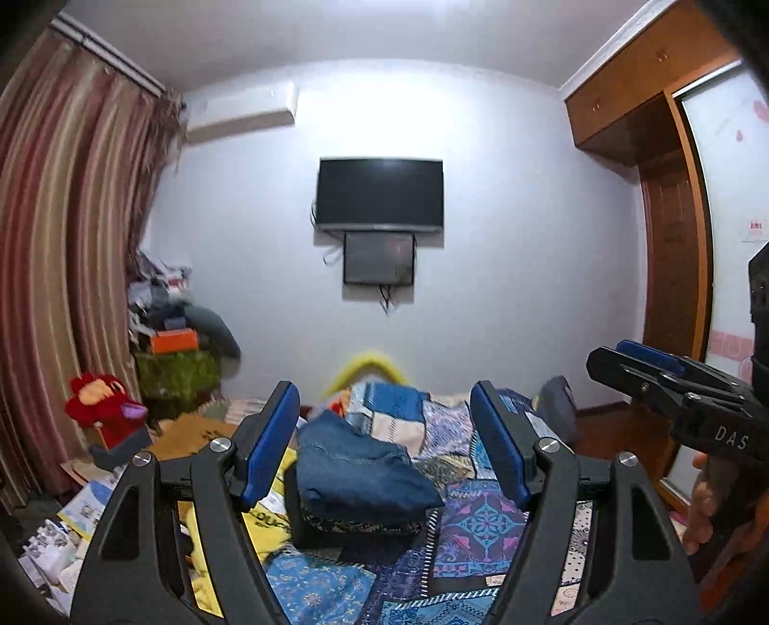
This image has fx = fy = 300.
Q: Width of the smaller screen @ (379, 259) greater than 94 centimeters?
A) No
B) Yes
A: A) No
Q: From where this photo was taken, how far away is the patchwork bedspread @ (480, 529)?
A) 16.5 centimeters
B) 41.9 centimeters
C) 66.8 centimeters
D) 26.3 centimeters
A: B) 41.9 centimeters
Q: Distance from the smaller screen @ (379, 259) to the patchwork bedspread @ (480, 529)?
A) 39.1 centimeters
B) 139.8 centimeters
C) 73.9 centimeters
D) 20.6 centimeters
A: B) 139.8 centimeters
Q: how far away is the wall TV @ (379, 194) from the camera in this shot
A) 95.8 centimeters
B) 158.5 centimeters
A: B) 158.5 centimeters
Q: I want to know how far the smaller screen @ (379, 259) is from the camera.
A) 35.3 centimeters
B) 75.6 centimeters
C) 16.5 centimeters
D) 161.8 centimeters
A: D) 161.8 centimeters
